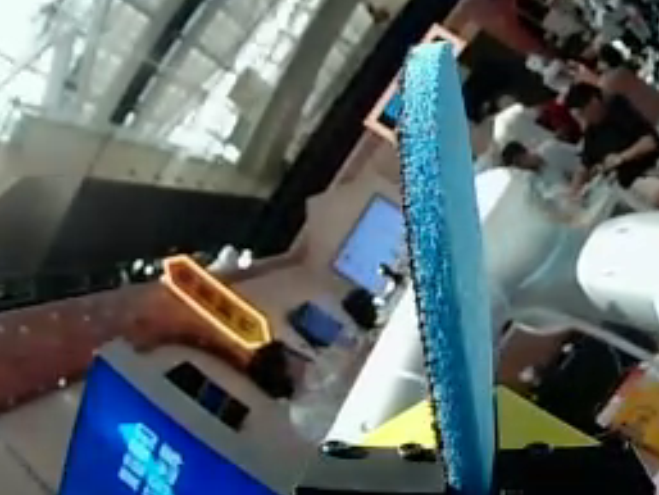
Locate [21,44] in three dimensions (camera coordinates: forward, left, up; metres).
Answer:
(3.871, 2.760, 1.564)

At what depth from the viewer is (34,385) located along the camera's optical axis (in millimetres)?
2987

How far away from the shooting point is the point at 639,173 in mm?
2572

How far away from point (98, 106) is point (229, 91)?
5.778 ft

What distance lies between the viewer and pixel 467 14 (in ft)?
19.874

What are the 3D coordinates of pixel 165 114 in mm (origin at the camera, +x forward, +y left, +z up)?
(5700, 1876, 1397)

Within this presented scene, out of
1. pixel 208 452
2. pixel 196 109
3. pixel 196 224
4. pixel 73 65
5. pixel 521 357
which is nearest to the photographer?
pixel 208 452

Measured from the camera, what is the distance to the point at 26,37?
3.869 m

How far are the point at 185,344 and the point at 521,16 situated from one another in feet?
17.168

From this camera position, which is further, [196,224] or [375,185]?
[375,185]

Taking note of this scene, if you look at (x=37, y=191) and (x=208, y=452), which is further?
(x=37, y=191)

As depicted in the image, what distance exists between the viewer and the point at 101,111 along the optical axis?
4.990 metres

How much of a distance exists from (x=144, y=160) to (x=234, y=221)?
1.981 m

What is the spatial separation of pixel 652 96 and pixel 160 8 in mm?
5047

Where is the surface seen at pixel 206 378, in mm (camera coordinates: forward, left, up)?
(4425, 1077, -1095)

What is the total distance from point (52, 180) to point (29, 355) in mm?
2150

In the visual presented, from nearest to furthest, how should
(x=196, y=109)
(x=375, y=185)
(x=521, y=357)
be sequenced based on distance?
(x=521, y=357) < (x=196, y=109) < (x=375, y=185)

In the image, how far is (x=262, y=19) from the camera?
6010 mm

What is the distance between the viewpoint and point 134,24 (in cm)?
476.8

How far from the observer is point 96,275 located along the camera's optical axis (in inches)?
216.18

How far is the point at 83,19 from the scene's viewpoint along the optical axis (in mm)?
4265

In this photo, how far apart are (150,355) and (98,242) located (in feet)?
5.961

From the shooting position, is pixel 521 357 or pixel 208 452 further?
pixel 521 357
